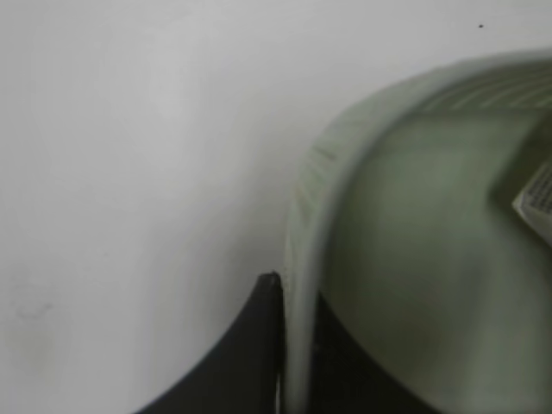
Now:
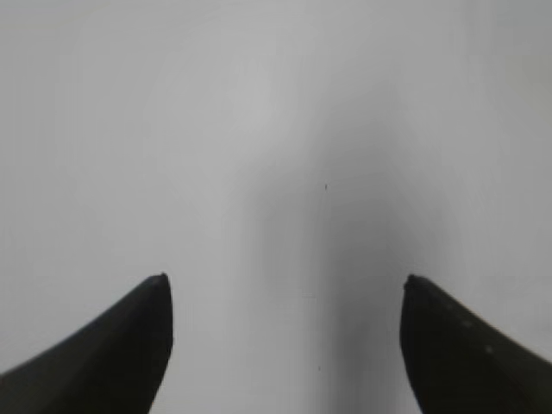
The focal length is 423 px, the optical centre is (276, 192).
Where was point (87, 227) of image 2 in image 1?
out of view
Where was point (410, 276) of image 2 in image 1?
on the gripper
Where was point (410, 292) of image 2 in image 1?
on the gripper
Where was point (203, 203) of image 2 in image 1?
out of view
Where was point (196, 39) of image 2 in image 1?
out of view
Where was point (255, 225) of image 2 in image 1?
out of view
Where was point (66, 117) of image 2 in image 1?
out of view
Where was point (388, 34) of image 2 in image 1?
out of view
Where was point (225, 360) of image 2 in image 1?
out of view
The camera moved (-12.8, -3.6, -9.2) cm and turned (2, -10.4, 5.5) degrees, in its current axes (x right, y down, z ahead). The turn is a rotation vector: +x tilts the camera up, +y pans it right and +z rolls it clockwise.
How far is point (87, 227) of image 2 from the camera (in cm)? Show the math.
Match in image 1: out of view, so can't triangulate
Depth: about 31.9 cm
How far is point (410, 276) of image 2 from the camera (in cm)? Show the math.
Match in image 1: it moves with the camera, so can't triangulate
Depth: about 11.6 cm
